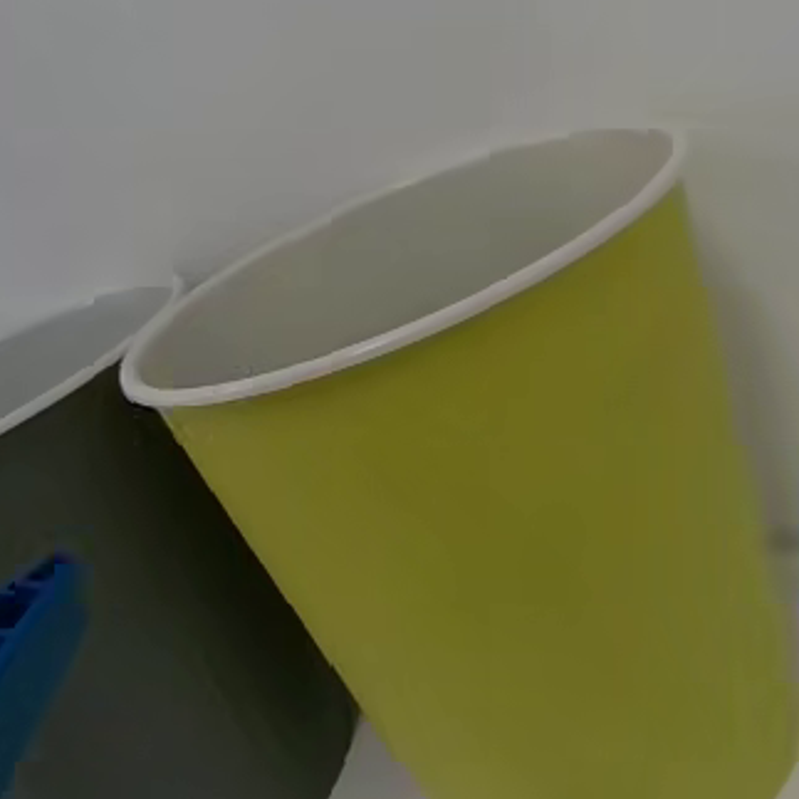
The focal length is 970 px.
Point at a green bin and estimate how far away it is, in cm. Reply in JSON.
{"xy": [525, 659], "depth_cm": 29.5}
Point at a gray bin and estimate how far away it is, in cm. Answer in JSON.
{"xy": [154, 733], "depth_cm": 37.2}
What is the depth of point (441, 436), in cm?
25.7
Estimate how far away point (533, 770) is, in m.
0.314
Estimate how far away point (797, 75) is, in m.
0.381
